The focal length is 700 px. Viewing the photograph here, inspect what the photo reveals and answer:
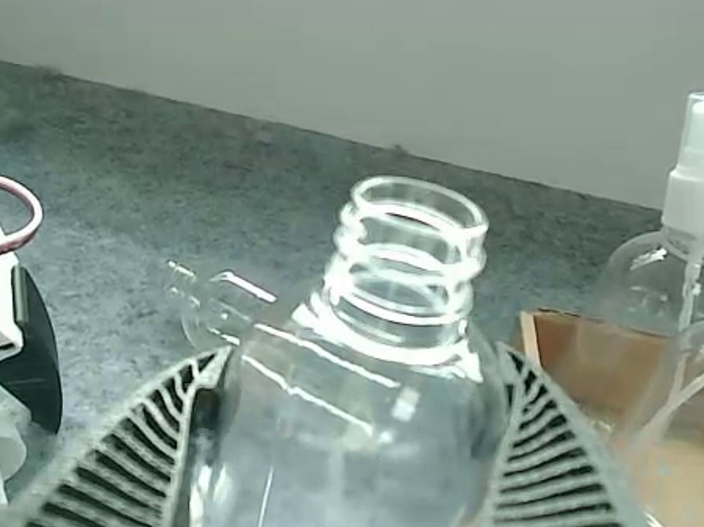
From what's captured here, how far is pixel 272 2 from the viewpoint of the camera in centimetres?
42.8

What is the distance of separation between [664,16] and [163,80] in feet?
1.021

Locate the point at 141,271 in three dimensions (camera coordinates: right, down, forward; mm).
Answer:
(-99, 4, 327)

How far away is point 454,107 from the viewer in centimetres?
44.8

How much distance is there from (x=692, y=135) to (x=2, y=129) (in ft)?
1.197

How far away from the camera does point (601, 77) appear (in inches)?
16.68

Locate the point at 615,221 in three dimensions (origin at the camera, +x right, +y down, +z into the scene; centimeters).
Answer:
(16.2, -2.6, 44.3)

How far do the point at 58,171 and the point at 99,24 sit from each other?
0.427 feet

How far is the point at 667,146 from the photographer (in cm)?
44.2

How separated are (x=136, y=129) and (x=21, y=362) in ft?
0.830

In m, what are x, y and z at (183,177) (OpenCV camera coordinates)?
(-0.097, -0.049, 0.399)

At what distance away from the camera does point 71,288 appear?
30.9 cm

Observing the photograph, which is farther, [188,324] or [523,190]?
[523,190]

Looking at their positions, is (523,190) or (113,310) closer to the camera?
(113,310)

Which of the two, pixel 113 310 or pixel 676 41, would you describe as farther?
pixel 676 41

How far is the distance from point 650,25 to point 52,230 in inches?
13.49

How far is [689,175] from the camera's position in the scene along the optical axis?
0.711 ft

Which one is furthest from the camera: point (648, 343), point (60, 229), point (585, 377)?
point (60, 229)

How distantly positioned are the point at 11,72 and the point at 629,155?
0.410m

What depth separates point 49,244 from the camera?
1.080 feet

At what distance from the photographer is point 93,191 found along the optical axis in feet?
1.218

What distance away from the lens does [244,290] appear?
0.330m

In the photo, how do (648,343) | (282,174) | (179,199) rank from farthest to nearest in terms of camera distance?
(282,174)
(179,199)
(648,343)
